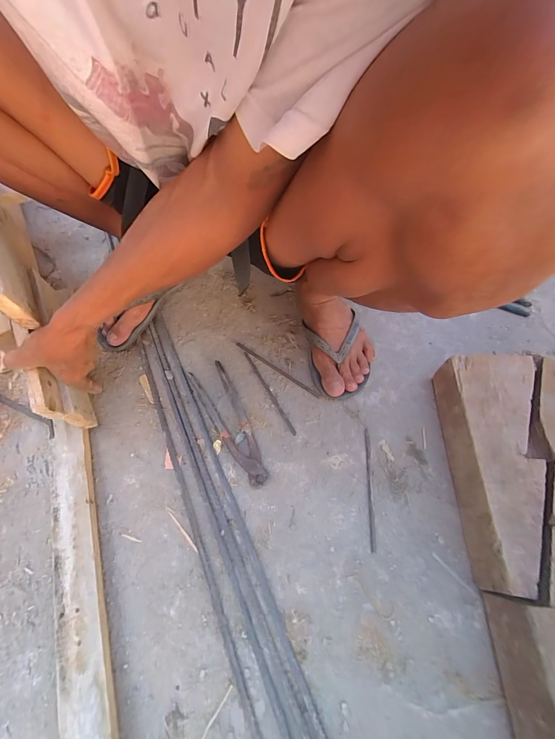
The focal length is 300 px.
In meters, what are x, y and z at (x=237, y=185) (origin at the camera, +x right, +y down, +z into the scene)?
(-0.032, -0.147, 0.237)

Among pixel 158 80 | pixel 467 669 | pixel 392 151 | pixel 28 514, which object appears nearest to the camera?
pixel 392 151

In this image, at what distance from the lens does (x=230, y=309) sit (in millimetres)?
587

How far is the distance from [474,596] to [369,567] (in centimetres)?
13.1

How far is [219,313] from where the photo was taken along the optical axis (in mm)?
581

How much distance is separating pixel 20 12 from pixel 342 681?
0.62 m

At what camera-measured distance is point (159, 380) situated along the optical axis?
0.51m

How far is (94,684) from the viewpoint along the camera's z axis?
0.32 meters

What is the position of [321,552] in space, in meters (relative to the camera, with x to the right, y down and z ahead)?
(0.060, 0.247, 0.399)

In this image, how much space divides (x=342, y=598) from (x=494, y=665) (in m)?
0.18

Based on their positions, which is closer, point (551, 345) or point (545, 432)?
point (545, 432)

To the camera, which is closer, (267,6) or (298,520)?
(267,6)

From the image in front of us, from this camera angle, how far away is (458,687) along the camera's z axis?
332 millimetres

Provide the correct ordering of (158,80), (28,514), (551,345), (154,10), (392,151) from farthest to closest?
(551,345)
(28,514)
(158,80)
(154,10)
(392,151)

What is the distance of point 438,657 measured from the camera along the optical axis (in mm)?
346

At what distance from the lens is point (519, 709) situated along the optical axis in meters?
0.31

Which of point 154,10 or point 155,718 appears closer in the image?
point 154,10

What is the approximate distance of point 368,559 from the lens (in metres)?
0.39

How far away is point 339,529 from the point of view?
411 mm

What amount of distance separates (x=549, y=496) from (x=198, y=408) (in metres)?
0.48

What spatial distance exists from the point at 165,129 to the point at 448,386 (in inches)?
18.43

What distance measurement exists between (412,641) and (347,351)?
386mm

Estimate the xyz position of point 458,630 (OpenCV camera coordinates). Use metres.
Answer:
(0.218, 0.315, 0.357)
